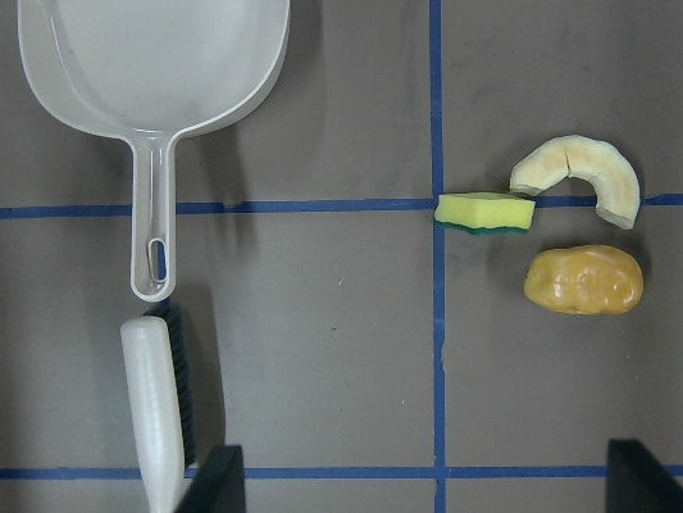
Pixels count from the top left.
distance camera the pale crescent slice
approximately 49.7 cm
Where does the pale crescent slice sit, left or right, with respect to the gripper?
right
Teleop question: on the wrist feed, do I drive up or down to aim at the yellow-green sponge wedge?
up
